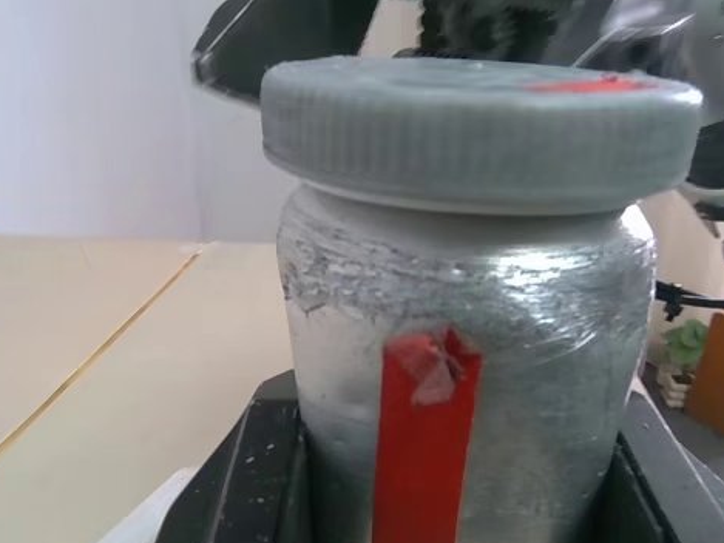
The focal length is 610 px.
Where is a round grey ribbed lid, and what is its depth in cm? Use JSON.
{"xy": [456, 134], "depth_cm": 5.4}
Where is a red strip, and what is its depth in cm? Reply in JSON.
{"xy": [431, 374], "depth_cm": 5.9}
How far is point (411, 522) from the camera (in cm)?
6.6
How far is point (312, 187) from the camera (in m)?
0.065
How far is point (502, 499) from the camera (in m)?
0.066
